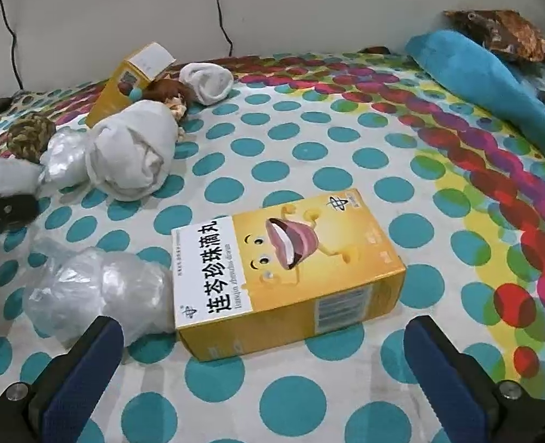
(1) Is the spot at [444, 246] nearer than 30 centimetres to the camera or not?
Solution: yes
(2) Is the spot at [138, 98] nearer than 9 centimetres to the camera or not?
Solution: no
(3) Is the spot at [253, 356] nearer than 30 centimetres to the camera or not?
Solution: yes
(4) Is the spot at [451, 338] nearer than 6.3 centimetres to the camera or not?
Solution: no
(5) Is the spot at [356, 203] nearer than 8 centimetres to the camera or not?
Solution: no
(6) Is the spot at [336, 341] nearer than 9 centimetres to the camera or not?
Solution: no
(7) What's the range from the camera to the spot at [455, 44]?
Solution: 26.8 centimetres
